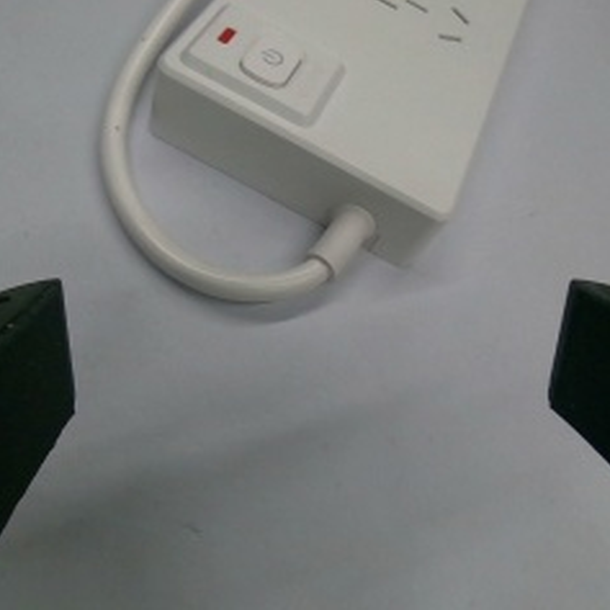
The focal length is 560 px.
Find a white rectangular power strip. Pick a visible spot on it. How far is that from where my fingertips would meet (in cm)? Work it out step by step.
Where the fingertips would meet: at (325, 311), depth ≈ 11.2 cm
White rectangular power strip: at (325, 88), depth ≈ 15.1 cm
Forward = object depth − fingertip depth = 15.1 − 11.2 = 3.9 cm
Right of the fingertips ≈ 0.4 cm
Down from the fingertips ≈ -5.9 cm
Total distance = √(forward² + right² + down²) = √(3.9² + 0.4² + (-5.9)²) = 7.1 cm
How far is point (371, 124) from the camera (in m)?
0.15
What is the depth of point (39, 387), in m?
0.08
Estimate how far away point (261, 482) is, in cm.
12.8
